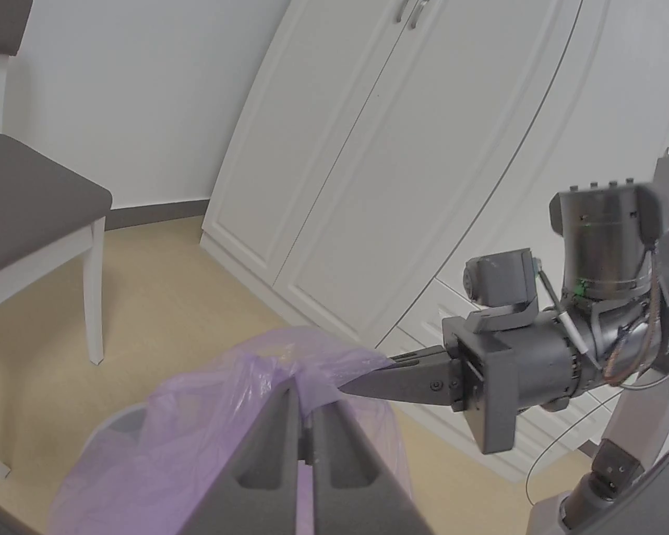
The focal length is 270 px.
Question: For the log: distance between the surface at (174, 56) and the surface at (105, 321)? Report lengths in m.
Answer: 0.850m

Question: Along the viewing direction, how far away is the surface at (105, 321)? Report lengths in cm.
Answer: 56.2cm

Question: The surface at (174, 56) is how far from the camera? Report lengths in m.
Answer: 0.617m

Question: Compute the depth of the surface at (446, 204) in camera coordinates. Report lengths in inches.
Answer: 25.9in

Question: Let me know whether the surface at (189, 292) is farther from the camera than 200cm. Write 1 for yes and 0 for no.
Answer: 0

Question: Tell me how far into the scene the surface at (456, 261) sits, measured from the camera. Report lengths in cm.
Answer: 68.2cm

